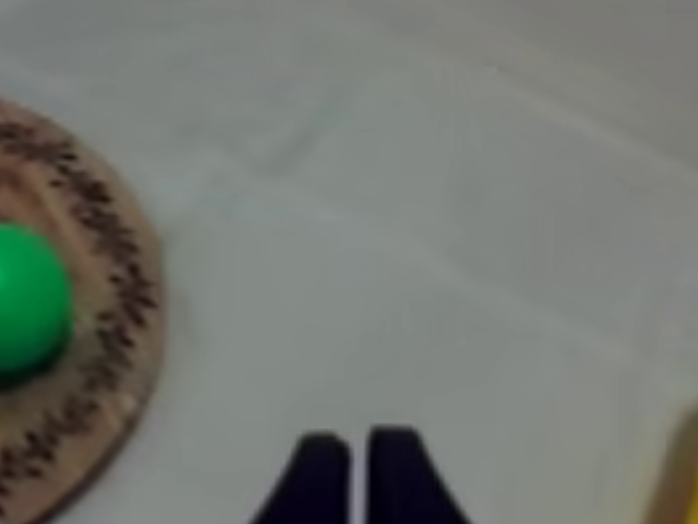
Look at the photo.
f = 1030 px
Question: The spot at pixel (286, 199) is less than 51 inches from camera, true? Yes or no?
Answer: Yes

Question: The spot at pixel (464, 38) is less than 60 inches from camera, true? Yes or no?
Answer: Yes

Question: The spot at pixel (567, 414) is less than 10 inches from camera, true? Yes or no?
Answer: No

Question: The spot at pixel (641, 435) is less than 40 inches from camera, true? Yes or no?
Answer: Yes

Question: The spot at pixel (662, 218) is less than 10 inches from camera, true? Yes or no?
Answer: No

